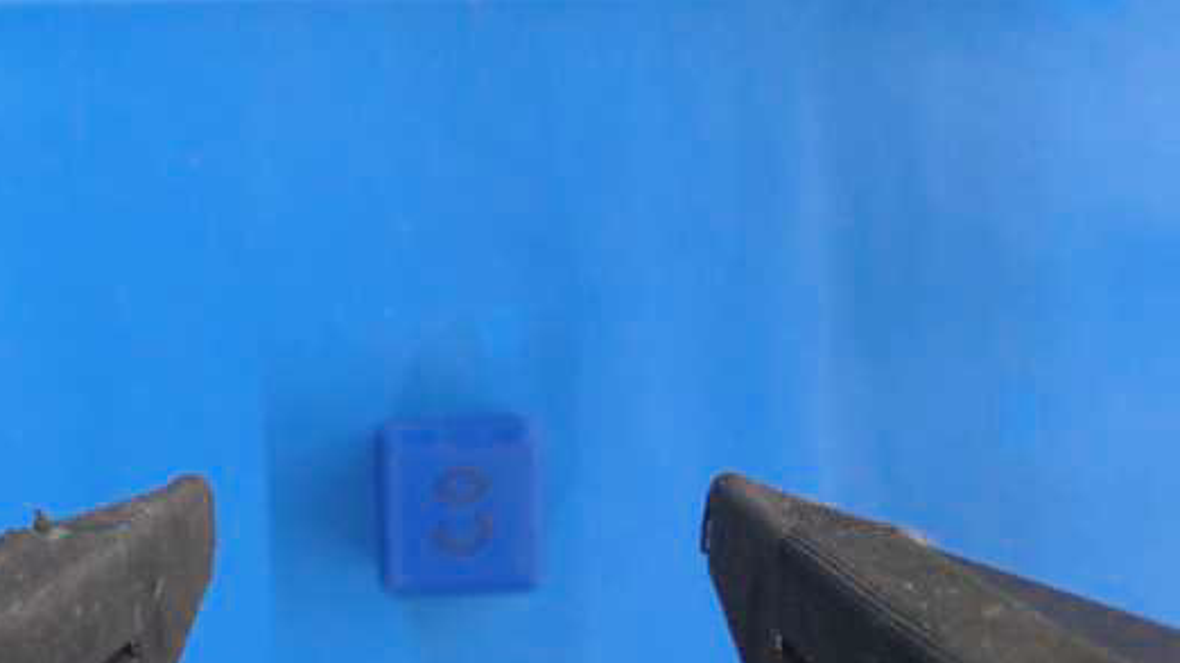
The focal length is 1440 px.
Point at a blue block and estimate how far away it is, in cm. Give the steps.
Location: (453, 476)
Edge pixels: (455, 418), (460, 590)
Span in pixels = sqrt((460 - 455)^2 + (590 - 418)^2) = 172 px
True span ≈ 4.0 cm
Distance from the camera = focal length * true span / span in pixels = 1440 * 4.0 / 172 = 33.5 cm
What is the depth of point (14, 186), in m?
0.36
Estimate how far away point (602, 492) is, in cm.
36.9
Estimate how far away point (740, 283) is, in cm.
36.7
